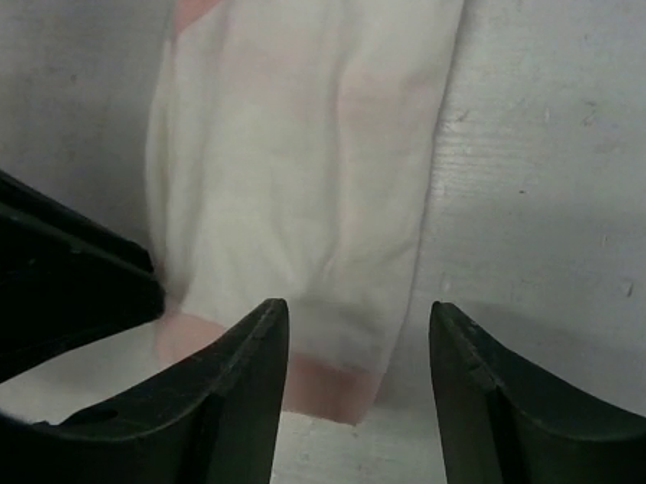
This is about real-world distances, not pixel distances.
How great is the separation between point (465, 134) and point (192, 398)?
12.0 centimetres

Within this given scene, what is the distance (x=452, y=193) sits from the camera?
173mm

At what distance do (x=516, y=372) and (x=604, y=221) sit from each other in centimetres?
9.3

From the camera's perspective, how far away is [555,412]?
0.239 feet

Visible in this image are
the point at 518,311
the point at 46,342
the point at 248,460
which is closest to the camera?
the point at 248,460

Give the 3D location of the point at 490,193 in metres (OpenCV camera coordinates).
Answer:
(0.051, -0.015, 0.170)

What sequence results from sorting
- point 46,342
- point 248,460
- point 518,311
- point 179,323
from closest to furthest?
point 248,460 < point 46,342 < point 518,311 < point 179,323

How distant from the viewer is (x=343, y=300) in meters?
0.182

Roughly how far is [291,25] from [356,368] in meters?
0.110

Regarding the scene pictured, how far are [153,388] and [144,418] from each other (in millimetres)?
15

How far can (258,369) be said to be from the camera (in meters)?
0.115

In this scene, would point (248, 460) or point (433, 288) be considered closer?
point (248, 460)

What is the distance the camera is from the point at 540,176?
0.166 meters

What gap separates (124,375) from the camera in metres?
0.202

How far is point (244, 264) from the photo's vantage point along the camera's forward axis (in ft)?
0.609

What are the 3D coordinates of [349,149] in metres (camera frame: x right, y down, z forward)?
(0.009, -0.029, 0.178)

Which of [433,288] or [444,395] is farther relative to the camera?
[433,288]

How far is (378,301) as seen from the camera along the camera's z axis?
180mm

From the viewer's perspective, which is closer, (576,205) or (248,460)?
(248,460)

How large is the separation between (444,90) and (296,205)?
0.058 m

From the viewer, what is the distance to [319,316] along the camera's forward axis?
183 mm

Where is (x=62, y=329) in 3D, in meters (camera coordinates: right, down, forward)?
(-0.067, 0.023, 0.151)

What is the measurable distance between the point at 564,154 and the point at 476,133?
2.7 cm
